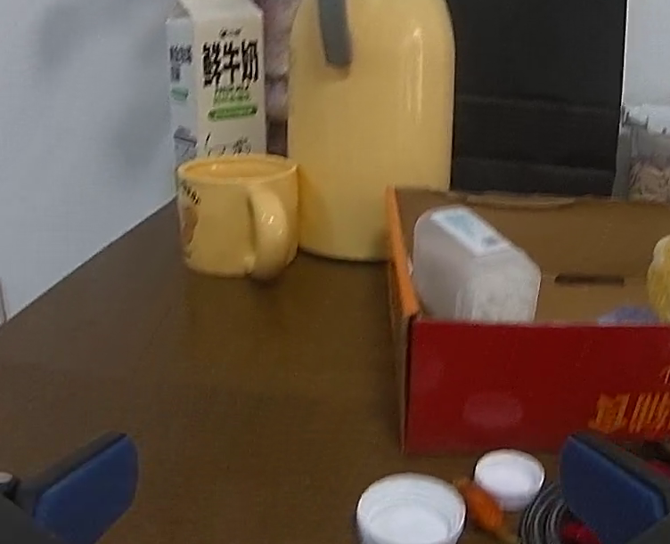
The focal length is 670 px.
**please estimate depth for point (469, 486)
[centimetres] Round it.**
26

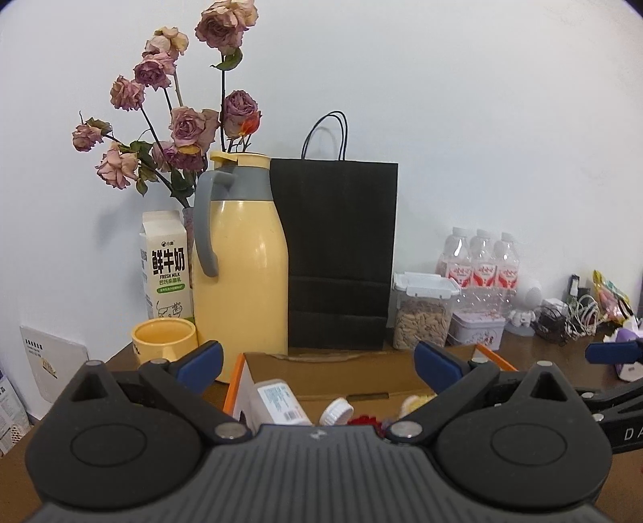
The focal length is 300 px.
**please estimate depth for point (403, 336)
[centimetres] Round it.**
51

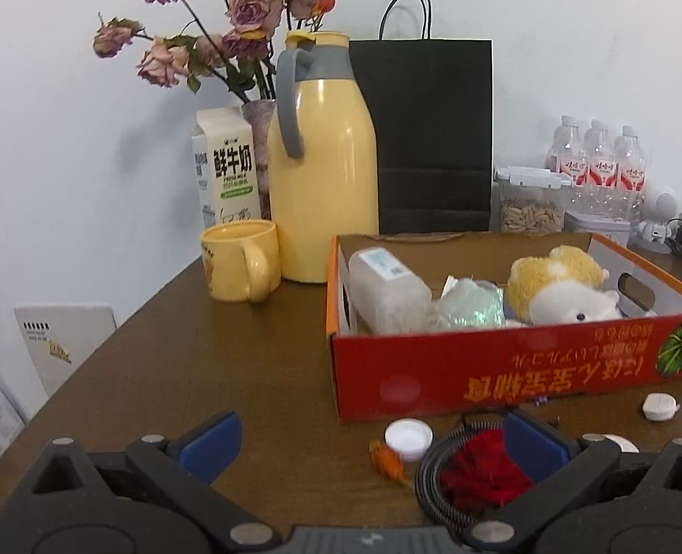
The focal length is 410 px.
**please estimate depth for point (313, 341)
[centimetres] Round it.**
38

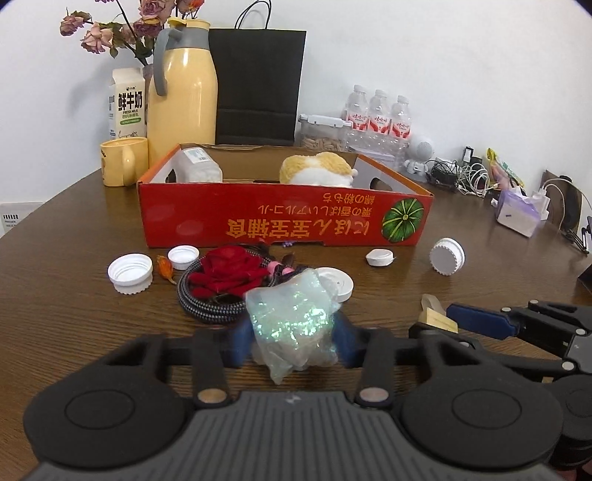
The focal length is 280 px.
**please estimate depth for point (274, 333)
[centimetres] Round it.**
13

